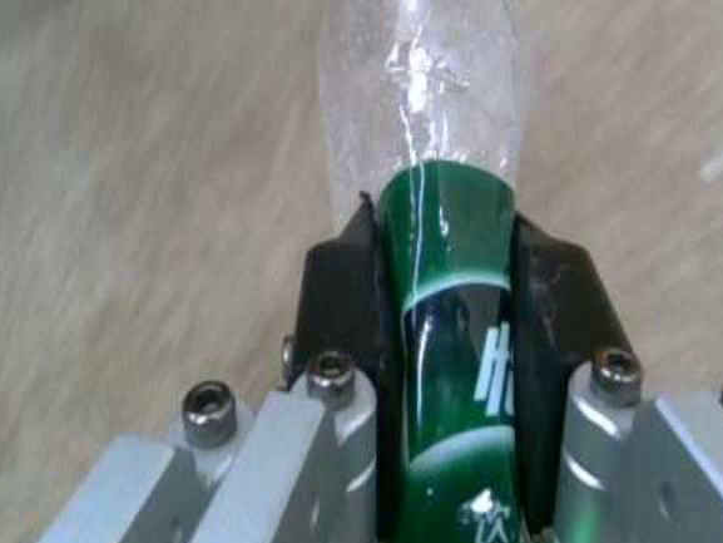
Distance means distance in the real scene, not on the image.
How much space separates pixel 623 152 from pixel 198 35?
0.841 feet

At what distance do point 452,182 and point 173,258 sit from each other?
9.13 inches

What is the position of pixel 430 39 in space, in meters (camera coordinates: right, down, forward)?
(0.015, -0.038, 0.131)

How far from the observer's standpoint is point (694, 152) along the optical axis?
1.054 feet

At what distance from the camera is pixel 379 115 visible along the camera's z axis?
5.22 inches

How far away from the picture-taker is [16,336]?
12.22 inches

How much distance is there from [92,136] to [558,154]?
26.4 cm

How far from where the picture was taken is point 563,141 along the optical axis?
0.330m

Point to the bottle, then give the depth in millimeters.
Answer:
(424, 65), 130 millimeters

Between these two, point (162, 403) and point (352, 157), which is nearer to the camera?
point (352, 157)

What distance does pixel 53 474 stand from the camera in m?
0.283

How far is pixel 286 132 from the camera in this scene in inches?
13.61

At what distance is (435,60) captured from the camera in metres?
0.129

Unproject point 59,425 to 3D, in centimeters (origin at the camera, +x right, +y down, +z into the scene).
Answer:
(-14.1, 5.4, 29.1)

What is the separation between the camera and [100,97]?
0.366 metres

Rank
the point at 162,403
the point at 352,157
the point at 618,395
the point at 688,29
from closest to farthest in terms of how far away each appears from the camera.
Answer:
the point at 618,395
the point at 352,157
the point at 162,403
the point at 688,29

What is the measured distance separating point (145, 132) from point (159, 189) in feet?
0.113
